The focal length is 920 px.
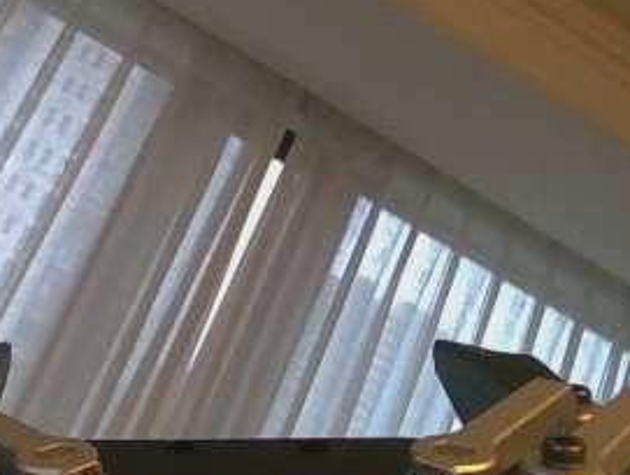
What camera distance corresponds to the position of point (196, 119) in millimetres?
2787

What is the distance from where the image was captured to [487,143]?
2.52 m

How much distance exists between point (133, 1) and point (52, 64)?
0.33 meters

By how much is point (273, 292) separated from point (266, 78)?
2.221 feet

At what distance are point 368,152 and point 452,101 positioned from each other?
72.8 centimetres

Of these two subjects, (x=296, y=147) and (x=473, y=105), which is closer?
(x=473, y=105)

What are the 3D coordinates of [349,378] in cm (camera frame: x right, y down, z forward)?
(9.6, 43.1, 294.8)

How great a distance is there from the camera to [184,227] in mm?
2735

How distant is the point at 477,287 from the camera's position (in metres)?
3.19

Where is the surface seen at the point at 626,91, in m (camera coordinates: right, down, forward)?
(0.714, -0.343, 2.227)

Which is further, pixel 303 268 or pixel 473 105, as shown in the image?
pixel 303 268

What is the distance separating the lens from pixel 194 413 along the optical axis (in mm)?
2693

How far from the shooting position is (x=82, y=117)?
8.590 feet

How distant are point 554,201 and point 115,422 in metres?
1.38

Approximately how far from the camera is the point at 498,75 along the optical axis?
216.4 centimetres

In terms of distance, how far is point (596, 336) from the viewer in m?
3.38

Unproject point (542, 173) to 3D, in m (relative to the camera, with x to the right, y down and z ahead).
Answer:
(0.596, -0.177, 2.549)

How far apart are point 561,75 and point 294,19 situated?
2.125 ft

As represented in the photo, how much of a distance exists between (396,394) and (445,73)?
1164mm

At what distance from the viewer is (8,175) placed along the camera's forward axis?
2.50 meters
